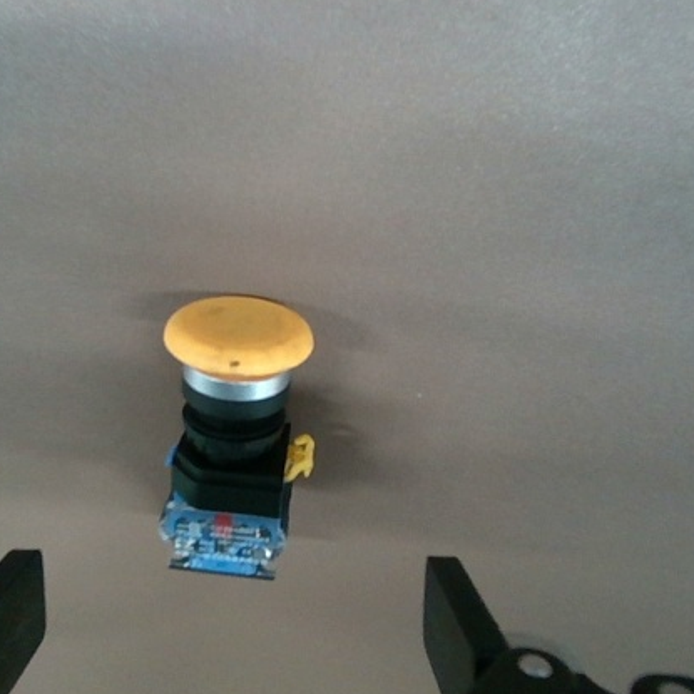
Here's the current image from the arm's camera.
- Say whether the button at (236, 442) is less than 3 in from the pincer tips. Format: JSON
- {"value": true}
